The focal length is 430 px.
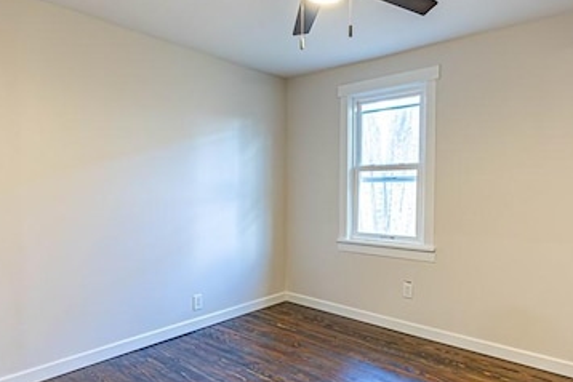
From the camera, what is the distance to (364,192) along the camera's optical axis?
3.96m

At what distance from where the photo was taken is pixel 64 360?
2772mm

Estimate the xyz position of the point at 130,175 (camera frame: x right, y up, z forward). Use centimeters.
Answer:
(-115, 11, 313)

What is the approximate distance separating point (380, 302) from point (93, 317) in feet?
7.58

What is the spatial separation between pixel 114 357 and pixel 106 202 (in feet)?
3.67

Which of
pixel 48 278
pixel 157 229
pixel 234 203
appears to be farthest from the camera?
pixel 234 203

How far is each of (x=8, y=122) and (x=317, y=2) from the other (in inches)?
77.0

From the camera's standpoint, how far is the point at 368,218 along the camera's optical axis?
393 cm

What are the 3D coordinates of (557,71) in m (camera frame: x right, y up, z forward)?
(1.78, 0.78, 2.84)

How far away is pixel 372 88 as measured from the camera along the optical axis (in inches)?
149

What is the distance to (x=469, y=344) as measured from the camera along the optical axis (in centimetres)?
320

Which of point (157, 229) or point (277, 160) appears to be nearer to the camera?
point (157, 229)

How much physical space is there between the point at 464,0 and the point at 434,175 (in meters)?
1.30

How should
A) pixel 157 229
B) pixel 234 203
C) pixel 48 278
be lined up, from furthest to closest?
pixel 234 203 > pixel 157 229 > pixel 48 278

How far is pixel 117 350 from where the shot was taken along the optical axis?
10.00ft

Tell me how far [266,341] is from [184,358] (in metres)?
0.66

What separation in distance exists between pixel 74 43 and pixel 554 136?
10.6ft

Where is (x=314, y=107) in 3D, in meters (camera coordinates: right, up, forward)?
(0.27, 0.81, 4.24)

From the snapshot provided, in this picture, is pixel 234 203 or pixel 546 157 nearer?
pixel 546 157

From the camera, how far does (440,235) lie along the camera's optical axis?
11.1ft

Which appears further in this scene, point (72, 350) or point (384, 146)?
point (384, 146)

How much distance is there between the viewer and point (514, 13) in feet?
9.24

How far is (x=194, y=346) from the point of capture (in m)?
3.23
